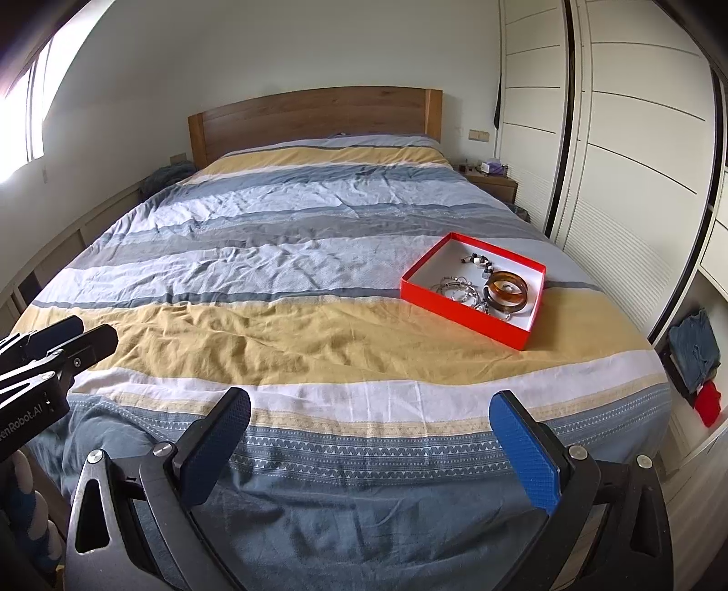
[INFO] the surface at (296, 96) depth value (meters): 1.44
[INFO] the surface at (395, 472) depth value (meters): 0.23
[INFO] the surface at (528, 174) depth value (meters): 1.46
[INFO] the surface at (150, 282) depth value (meters): 0.47
